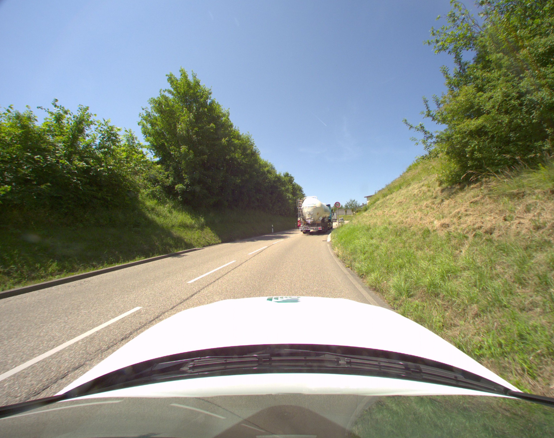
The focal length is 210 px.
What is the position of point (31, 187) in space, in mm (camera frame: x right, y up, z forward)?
(-9198, 1094, 7641)

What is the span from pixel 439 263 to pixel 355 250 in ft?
11.8

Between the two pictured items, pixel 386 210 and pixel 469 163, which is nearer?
pixel 469 163

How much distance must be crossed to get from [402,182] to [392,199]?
116 inches

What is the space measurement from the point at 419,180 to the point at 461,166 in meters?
5.71

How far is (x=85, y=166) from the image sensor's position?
28.5 feet

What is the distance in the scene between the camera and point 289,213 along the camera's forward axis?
4920cm

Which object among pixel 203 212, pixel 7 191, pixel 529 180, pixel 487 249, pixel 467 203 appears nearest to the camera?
pixel 487 249

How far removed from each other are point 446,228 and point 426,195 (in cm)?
339

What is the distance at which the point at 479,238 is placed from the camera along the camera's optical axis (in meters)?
3.43

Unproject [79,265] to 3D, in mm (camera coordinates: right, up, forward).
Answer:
(-6689, -1564, 6890)

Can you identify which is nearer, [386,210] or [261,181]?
[386,210]

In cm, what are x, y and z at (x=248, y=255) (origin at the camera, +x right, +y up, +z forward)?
(-144, -165, 934)

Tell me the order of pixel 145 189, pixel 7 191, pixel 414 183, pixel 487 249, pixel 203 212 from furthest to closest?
pixel 203 212
pixel 145 189
pixel 414 183
pixel 7 191
pixel 487 249

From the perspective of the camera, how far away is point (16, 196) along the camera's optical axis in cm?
659

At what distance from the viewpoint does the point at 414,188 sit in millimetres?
10044

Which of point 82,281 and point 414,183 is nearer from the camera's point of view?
point 82,281

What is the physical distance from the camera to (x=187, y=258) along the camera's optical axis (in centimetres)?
875

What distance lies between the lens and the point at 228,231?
18535 mm

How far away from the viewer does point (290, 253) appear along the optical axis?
957cm

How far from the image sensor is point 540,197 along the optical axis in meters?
3.44

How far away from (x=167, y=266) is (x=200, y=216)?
10.3 meters

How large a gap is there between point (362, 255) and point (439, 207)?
2456 mm
